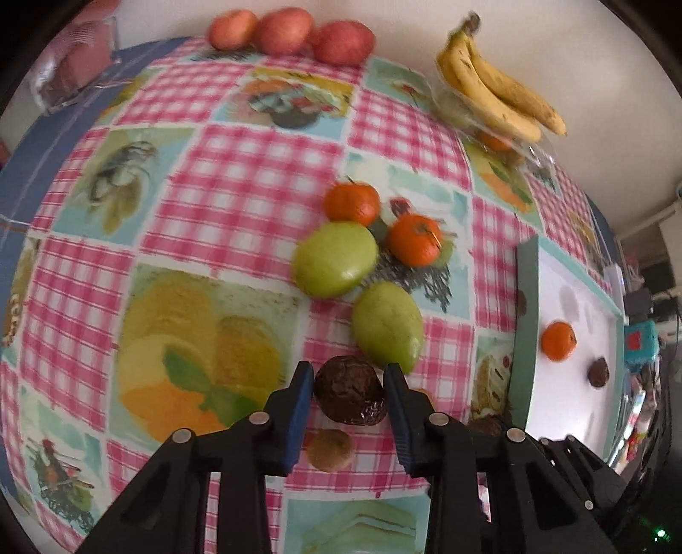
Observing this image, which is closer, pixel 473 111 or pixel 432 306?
pixel 432 306

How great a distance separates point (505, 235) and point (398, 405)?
8.37 inches

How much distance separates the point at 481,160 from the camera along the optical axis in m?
0.240

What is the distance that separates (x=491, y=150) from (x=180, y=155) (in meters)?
0.347

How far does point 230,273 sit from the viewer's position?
147mm

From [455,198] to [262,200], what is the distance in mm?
163

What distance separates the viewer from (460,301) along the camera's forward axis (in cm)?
18.6

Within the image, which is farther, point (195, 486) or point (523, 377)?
point (523, 377)

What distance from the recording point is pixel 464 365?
0.176m

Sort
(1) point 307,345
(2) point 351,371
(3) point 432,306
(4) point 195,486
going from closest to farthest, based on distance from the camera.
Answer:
(4) point 195,486
(2) point 351,371
(1) point 307,345
(3) point 432,306

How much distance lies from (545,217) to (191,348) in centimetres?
38.8

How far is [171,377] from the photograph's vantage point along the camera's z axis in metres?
0.123

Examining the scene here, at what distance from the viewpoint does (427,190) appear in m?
0.201

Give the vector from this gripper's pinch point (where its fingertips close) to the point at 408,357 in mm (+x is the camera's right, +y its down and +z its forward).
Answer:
(34, -4, 3)

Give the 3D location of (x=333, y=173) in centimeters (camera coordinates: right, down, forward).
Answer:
(-0.9, -9.5, 18.1)

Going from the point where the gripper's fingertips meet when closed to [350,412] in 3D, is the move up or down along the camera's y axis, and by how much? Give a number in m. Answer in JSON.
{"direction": "down", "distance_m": 0.021}

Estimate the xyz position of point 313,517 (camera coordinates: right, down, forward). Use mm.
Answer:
(-20, 137, 122)

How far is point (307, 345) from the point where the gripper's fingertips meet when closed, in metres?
0.031

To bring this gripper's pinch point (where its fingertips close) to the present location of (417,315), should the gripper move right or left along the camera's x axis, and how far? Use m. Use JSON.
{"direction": "right", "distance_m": 0.038}

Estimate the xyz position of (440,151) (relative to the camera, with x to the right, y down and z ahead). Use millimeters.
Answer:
(94, -147, 217)

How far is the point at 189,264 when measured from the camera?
0.141 metres

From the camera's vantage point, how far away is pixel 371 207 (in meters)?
0.152

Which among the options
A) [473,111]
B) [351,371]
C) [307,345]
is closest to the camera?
[351,371]

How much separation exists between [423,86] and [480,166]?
16.3 centimetres

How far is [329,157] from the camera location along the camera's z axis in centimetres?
18.3

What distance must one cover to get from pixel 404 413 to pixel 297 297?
0.096m

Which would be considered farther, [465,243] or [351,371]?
[465,243]
